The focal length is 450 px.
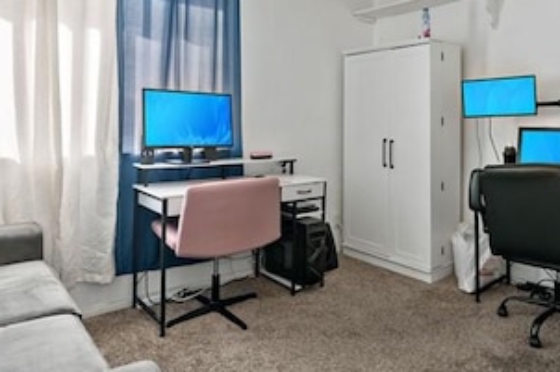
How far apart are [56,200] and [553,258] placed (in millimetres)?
2693

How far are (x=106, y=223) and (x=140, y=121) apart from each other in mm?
648

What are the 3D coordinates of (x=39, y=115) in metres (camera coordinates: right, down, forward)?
(-1.32, -0.42, 2.55)

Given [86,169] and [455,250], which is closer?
[86,169]

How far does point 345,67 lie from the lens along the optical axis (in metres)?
3.87

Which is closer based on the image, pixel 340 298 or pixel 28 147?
pixel 28 147

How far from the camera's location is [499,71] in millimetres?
3294

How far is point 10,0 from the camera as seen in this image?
238 cm

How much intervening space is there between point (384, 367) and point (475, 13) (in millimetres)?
2694

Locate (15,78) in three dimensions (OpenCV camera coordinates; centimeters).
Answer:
(-141, -60, 245)

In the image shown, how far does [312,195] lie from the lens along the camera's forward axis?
3.28 meters

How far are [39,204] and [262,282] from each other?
5.12 feet

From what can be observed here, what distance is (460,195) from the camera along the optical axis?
12.0 feet

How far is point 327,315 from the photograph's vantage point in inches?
112

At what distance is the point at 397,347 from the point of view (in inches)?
97.9

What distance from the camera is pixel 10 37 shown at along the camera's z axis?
2.42 m

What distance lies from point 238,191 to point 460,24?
2.37m

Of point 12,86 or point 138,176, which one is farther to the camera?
point 138,176

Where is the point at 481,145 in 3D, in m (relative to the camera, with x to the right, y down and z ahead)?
(1.61, -0.34, 3.48)

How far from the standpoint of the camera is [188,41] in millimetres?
3010

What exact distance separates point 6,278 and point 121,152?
98 centimetres
